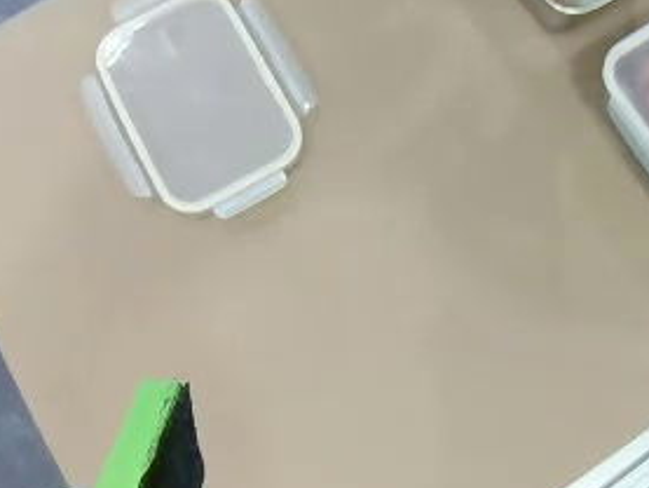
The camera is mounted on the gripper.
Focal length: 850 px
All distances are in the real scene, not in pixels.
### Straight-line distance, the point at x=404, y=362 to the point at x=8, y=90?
Around 16.5 in.

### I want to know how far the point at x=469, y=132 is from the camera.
Around 27.6 in.

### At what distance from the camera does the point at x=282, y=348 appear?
Around 26.3 in.

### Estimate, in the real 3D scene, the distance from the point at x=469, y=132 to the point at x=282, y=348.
Around 9.3 in.

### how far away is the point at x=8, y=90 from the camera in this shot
Around 28.4 in.

